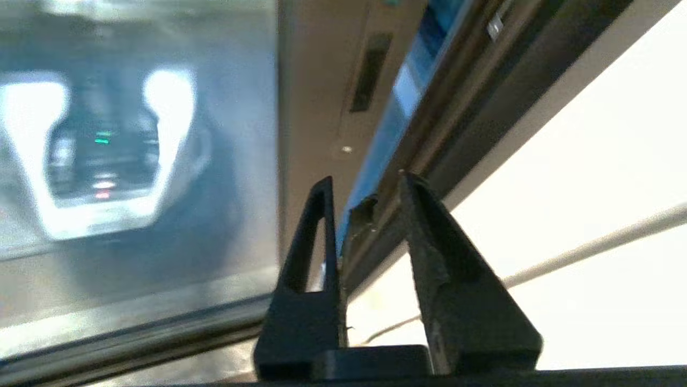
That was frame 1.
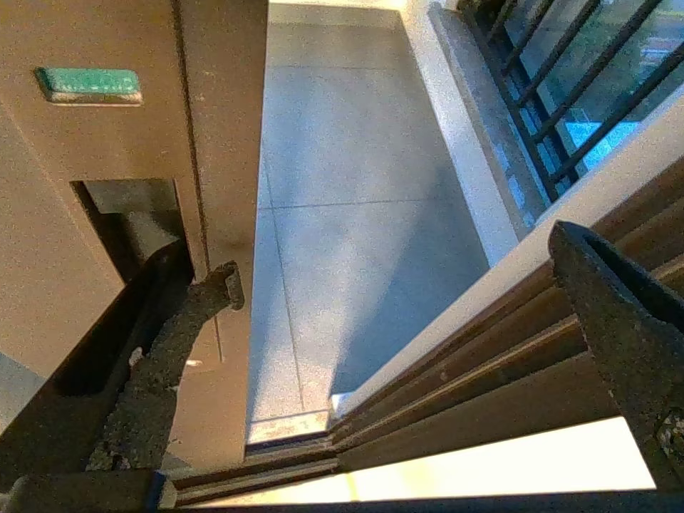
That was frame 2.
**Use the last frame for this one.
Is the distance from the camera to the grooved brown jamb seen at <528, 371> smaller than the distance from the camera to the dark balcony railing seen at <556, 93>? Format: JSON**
{"result": true}

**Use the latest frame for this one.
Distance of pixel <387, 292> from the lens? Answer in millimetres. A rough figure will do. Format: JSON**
{"result_mm": 1365}

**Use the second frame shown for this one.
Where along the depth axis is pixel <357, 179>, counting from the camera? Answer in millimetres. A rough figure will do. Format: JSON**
{"result_mm": 1510}

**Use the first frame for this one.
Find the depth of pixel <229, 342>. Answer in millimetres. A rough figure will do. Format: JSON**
{"result_mm": 1100}

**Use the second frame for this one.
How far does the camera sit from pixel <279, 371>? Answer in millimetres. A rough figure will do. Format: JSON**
{"result_mm": 1210}

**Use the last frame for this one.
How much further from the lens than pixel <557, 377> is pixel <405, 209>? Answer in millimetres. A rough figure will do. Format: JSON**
{"result_mm": 1157}

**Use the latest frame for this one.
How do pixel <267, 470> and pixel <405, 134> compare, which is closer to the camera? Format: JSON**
{"result": "pixel <267, 470>"}

